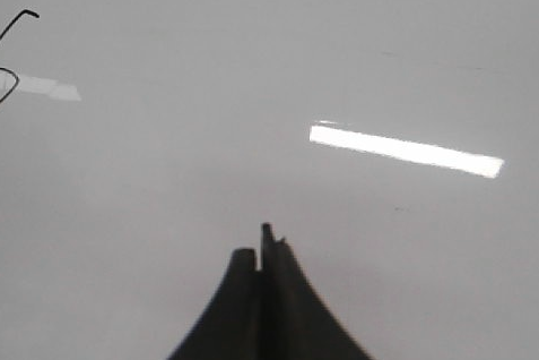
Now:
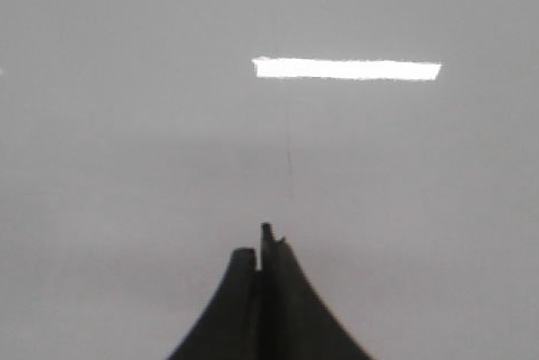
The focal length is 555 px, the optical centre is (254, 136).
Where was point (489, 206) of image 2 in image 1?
out of view
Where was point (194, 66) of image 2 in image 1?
hidden
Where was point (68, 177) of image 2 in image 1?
[154, 321]
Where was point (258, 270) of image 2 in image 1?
on the gripper
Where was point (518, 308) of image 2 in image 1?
out of view
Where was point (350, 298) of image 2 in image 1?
out of view
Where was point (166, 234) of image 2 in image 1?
out of view
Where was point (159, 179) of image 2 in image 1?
hidden
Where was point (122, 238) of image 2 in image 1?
out of view
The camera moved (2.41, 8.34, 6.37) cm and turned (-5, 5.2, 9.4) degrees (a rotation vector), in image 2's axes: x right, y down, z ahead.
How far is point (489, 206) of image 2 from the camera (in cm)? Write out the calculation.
In image 1: out of view, so can't triangulate
Estimated depth: about 30.9 cm
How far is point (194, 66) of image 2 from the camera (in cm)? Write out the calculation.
In image 1: hidden, so can't triangulate
Estimated depth: about 31.8 cm
